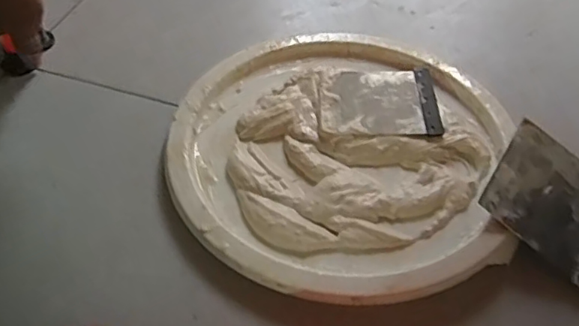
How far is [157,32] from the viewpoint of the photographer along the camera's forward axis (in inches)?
23.23

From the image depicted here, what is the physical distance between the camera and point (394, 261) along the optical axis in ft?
1.341

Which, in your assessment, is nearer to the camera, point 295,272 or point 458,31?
point 295,272

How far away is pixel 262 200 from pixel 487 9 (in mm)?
382

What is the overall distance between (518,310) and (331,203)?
157mm

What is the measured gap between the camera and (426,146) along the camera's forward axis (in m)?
0.473

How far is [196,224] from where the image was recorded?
1.365ft

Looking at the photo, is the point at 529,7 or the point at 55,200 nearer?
the point at 55,200

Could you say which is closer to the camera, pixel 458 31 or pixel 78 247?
pixel 78 247

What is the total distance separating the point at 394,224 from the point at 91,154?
26.4cm

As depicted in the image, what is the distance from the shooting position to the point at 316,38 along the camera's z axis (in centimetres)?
57.2

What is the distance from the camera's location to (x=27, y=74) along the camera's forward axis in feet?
1.766

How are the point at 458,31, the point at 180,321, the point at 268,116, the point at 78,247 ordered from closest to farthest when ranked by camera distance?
the point at 180,321, the point at 78,247, the point at 268,116, the point at 458,31

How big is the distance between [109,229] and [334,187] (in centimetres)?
18.1

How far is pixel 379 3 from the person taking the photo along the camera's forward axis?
642 mm

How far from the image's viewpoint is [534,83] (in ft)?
1.851

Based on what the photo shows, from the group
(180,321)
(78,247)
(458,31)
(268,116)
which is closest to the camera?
(180,321)

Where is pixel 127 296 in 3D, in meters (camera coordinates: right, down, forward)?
(-0.116, 0.096, 0.398)

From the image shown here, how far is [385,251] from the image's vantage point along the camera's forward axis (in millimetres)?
416

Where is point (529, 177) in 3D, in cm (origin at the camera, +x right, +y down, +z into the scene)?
(19.4, 1.2, 44.8)

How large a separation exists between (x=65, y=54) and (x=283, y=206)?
0.294 meters

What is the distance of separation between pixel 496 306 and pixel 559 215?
0.097 metres

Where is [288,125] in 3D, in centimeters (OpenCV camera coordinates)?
(-0.1, -3.4, 49.2)
